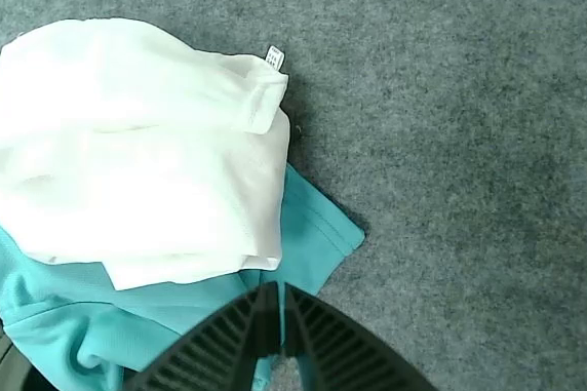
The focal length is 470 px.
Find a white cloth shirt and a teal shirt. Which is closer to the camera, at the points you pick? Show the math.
White cloth shirt: at (132, 147), depth ≈ 20.5 cm
Teal shirt: at (82, 329), depth ≈ 23.1 cm
Compare the depths: 20.5 < 23.1
Closer: white cloth shirt
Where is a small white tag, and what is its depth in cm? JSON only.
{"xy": [276, 56], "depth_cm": 25.7}
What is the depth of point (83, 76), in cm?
20.4
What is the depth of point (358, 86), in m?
0.26
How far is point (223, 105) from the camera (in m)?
0.21
